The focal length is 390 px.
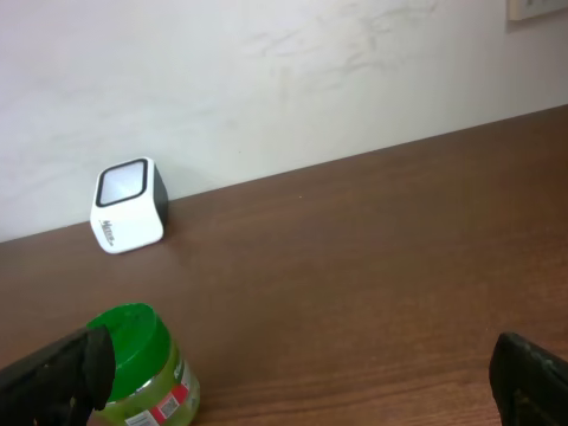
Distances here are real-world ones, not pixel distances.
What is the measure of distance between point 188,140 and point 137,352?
421 mm

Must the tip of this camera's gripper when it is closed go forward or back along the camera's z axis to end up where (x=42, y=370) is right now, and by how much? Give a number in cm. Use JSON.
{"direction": "back", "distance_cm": 2.0}

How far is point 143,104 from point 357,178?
0.33 m

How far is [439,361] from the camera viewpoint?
0.881 feet

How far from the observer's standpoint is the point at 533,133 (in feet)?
1.71

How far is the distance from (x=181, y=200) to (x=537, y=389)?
1.989 feet

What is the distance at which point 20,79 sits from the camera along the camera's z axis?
0.55 metres

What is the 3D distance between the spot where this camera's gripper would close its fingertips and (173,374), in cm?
18.3

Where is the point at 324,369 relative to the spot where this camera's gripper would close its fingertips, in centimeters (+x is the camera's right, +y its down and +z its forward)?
(2.9, 8.3, 19.3)

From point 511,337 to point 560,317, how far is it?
0.797ft

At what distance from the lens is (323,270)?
0.39 metres

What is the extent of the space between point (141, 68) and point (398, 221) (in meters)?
0.41

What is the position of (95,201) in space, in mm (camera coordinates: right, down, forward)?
(-261, -16, 534)

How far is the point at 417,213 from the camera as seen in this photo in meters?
0.43

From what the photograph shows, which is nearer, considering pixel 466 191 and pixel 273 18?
pixel 466 191

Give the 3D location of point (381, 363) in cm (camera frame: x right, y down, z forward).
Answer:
(7.1, 11.0, 27.9)

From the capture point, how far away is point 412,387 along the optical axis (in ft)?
0.84

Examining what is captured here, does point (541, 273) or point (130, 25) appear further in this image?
point (130, 25)

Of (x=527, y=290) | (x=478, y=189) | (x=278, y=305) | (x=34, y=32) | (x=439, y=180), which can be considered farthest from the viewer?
(x=34, y=32)

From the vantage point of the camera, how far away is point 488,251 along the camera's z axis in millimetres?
349

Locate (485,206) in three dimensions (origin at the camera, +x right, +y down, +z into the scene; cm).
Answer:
(21.7, -0.7, 40.8)

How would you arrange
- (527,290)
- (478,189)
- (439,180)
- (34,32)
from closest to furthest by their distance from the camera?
(527,290)
(478,189)
(439,180)
(34,32)

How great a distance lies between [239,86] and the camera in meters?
0.55

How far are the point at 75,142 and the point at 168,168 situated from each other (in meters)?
0.15

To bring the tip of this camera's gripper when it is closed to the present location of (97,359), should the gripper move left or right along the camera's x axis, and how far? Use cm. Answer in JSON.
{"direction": "left", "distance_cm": 4.8}

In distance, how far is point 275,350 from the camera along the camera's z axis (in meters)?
0.32

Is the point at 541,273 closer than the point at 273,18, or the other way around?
the point at 541,273
